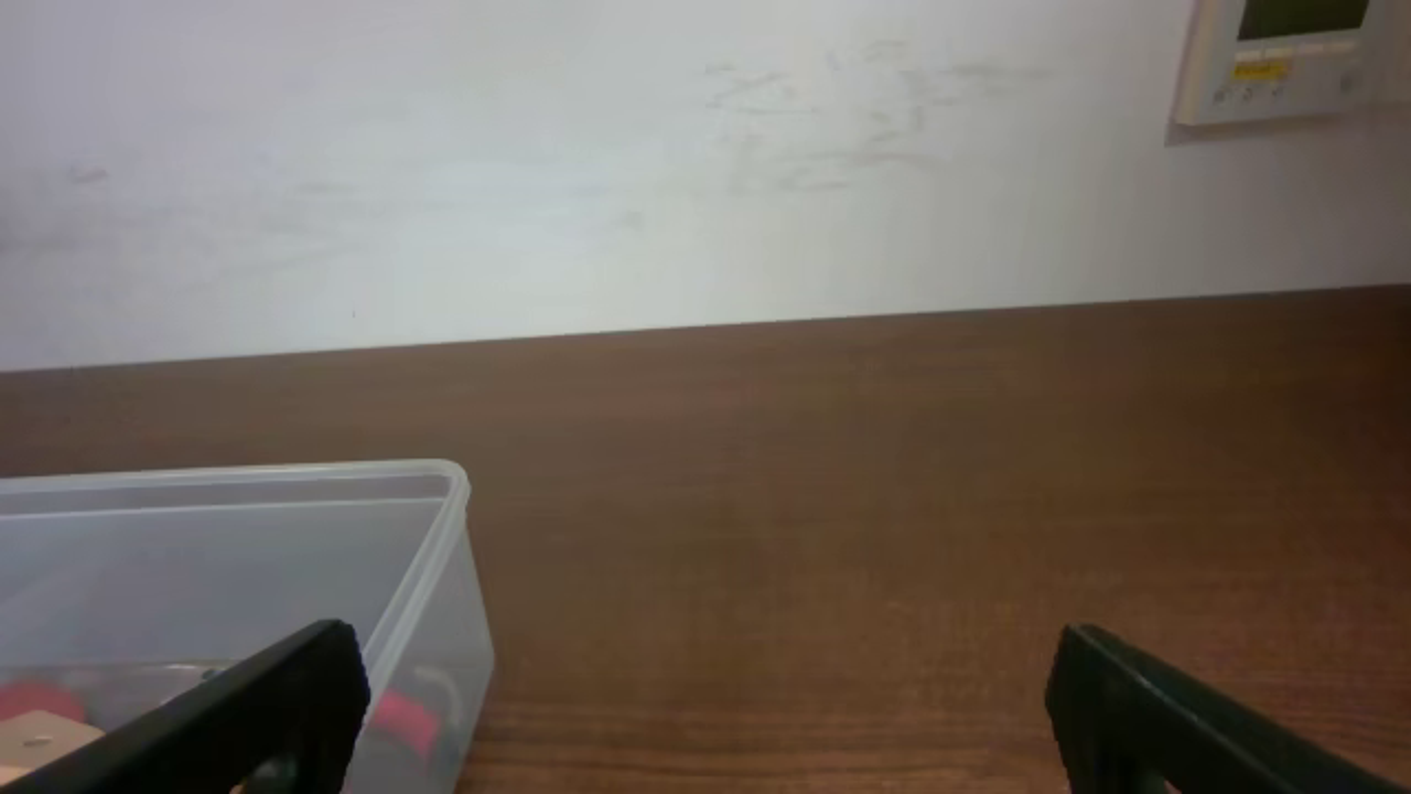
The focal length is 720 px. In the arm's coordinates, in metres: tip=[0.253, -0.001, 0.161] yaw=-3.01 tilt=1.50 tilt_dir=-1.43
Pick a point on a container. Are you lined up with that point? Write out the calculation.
Container: at (173, 565)
Going straight down, the gripper lands: below the picture
Offset right in the picture ~ -0.242 m
Offset up in the picture ~ 0.166 m
Picture right, in the arm's axes = (cos(yaw), sin(yaw)) = (cos(-3.01), sin(-3.01)) = (-0.991, -0.131)
Picture up, in the arm's axes = (-sin(yaw), cos(yaw)) = (0.131, -0.991)
Move = offset right * picture right + offset up * picture up = -0.242 * (-0.991, -0.131) + 0.166 * (0.131, -0.991) = (0.262, -0.133) m
Target = tip + move = (0.253, -0.001) + (0.262, -0.133) = (0.515, -0.134) m
Length of the move = sqrt(0.262**2 + (-0.133)**2) = 0.294 m
Lined up (within 0.02 m)? 0.294 >= 0.02, so no
